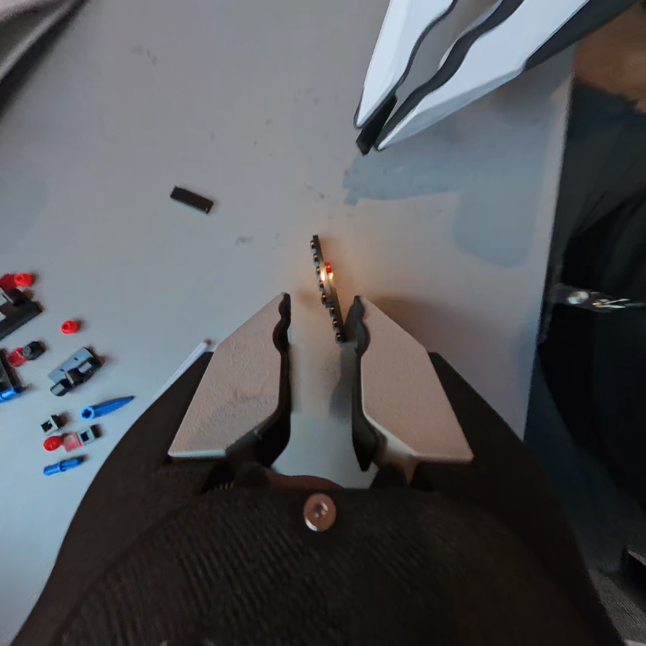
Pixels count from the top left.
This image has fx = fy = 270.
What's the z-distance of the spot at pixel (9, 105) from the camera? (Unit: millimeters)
Somewhere near 167 mm.
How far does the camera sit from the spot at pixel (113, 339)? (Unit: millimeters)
Close to 154 mm.
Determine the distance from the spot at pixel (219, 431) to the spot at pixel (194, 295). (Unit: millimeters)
Around 112 mm, point to point.
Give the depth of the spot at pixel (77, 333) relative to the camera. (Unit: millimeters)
About 154 mm.
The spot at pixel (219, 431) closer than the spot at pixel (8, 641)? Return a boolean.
true
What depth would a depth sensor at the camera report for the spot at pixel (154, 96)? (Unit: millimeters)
Looks like 171 mm.
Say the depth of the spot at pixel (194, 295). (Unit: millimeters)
Depth: 159 mm.
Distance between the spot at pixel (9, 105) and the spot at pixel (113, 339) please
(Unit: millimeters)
162 mm
